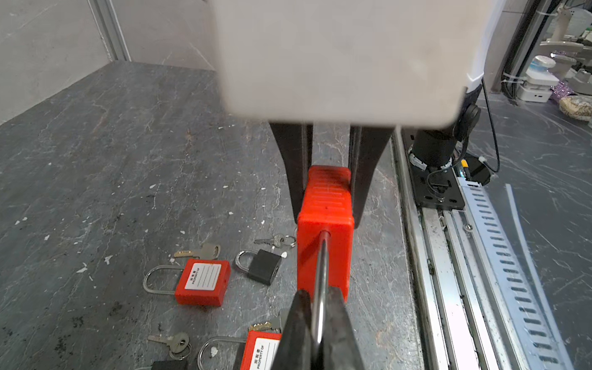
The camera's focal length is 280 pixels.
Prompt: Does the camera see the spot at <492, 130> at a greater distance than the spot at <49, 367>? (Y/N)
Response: Y.

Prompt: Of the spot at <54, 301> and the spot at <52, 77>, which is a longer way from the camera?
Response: The spot at <52, 77>.

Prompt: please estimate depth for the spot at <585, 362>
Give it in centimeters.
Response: 27.1 cm.

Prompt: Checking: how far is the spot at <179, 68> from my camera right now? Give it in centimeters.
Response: 72.7 cm.

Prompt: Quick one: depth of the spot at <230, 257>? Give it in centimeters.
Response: 35.8 cm.

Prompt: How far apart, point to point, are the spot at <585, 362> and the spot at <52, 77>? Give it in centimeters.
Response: 95.9 cm.

